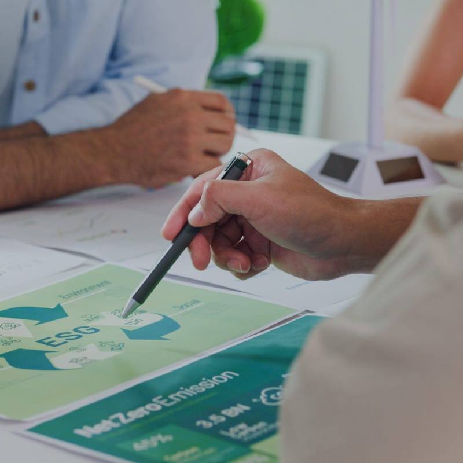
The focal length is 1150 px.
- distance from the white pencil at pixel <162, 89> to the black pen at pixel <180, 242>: 16 inches
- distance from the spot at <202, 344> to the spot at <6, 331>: 5 inches
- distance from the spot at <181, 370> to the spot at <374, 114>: 19 inches
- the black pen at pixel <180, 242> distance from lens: 31 inches
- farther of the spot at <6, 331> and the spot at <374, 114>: The spot at <374, 114>
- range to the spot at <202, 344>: 29 inches
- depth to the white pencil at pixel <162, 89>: 46 inches
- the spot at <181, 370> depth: 27 inches
